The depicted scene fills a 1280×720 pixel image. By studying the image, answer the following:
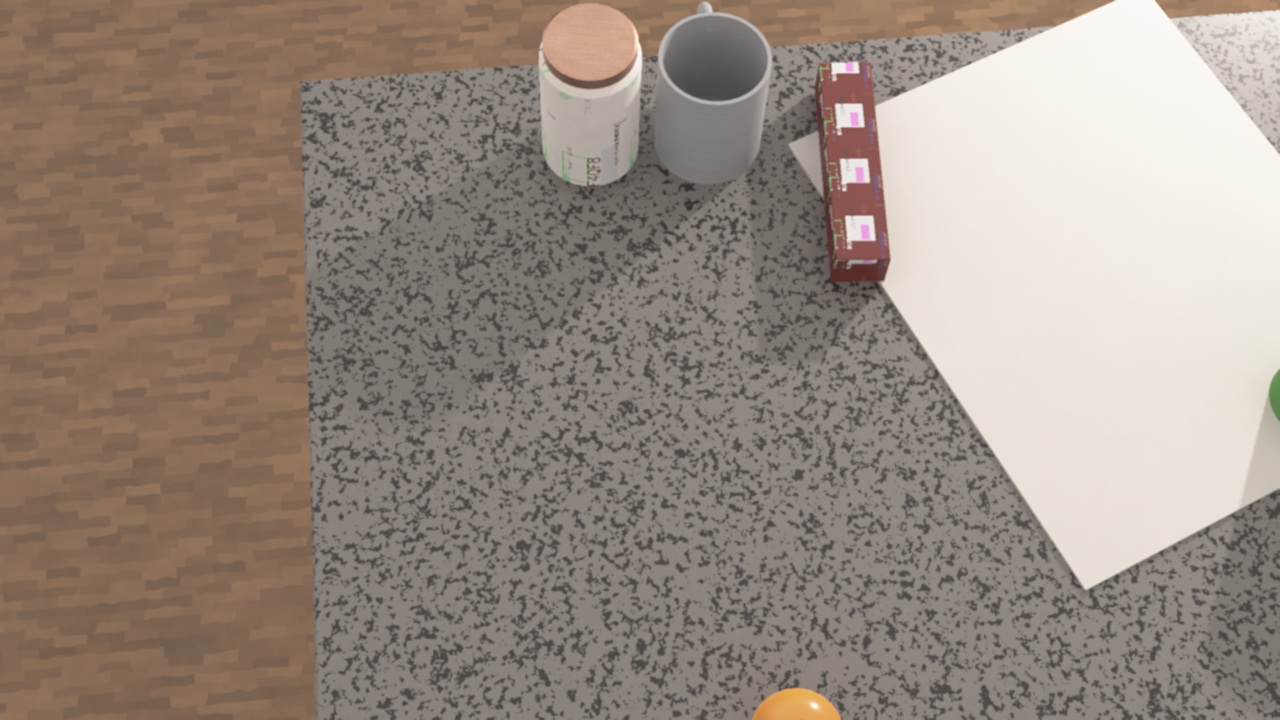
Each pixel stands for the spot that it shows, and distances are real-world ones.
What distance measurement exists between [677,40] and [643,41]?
1149 millimetres

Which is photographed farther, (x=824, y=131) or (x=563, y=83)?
(x=824, y=131)

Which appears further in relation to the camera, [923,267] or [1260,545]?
[923,267]

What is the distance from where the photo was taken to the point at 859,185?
1402 millimetres

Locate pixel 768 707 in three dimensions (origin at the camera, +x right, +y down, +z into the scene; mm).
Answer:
(86, 233, 1198)

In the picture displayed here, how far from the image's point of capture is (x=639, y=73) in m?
1.35

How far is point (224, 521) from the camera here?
2.18 metres

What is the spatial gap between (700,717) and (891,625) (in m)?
0.15

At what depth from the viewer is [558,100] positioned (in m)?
1.34

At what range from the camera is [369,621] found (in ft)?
4.17

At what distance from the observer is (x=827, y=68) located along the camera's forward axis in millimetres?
1452

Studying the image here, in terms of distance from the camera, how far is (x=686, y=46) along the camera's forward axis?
1410mm

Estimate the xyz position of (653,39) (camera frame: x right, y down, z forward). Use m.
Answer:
(0.019, -0.453, 2.527)

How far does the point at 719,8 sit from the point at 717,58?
115.3 centimetres

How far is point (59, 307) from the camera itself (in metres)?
2.31

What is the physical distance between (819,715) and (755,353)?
0.31 m

